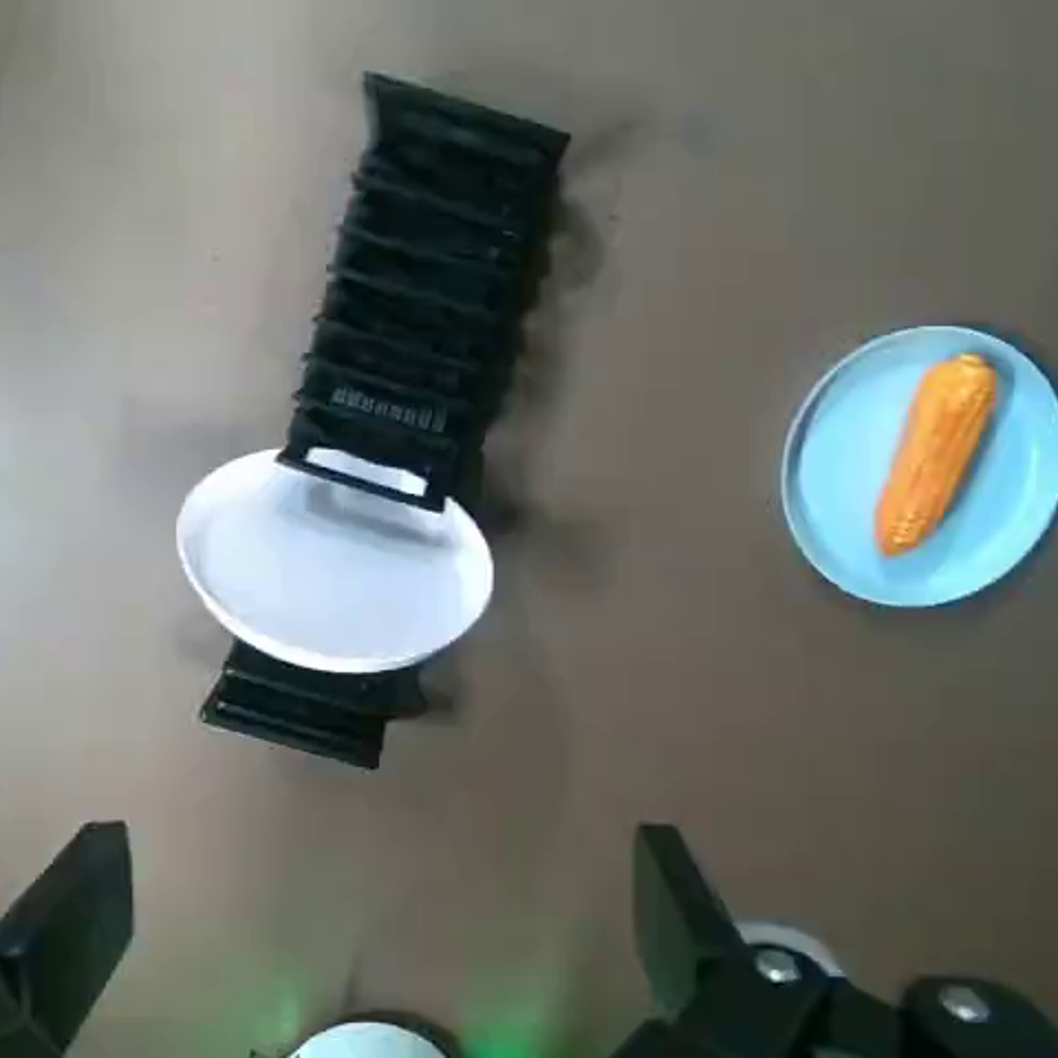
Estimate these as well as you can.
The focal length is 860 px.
true length of the corn at (953, 402) - 13.5 cm
depth to the plate at (845, 430) - 56.5 cm
grip width for the corn at (953, 402) - 4.0 cm
